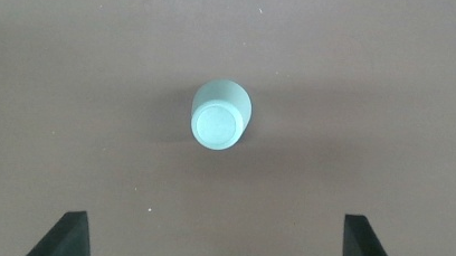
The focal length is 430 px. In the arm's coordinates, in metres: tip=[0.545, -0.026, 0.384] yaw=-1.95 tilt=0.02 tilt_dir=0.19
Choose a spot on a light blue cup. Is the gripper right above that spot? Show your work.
Light blue cup: at (220, 102)
Where the gripper would land: (241, 83)
Offset right in the picture ≈ -0.020 m
Offset up in the picture ≈ -0.009 m
Picture right, in the arm's axes = (cos(yaw), sin(yaw)) = (cos(-1.95), sin(-1.95)) = (-0.370, -0.929)
Picture up, in the arm's axes = (-sin(yaw), cos(yaw)) = (0.929, -0.370)
Move = offset right × picture right + offset up × picture up = -0.020 × (-0.370, -0.929) + (-0.009) × (0.929, -0.370) = (-0.001, 0.022) m
Target = tip + move = (0.545, -0.026) + (-0.001, 0.022) = (0.544, -0.004) m
Distance to move = √((-0.001)² + 0.022²) = 0.022 m
Lined up (within 0.02 m)? 0.022 ≥ 0.02, so no
